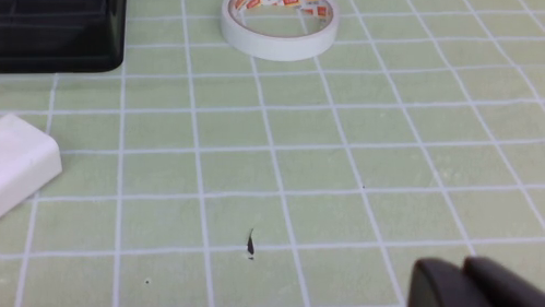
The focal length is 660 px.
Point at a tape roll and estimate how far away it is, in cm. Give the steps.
Pixel: (252, 43)
Edge pixels: (221, 21), (338, 21)
Size in the image = 338 - 221 = 117 px
True size ~ 9.0 cm
Distance from the camera = focal length * true size / size in the image = 660 * 9.0 / 117 = 50.8 cm
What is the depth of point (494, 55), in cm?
51.8
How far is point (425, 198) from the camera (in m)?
0.40
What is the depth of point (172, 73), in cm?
48.3
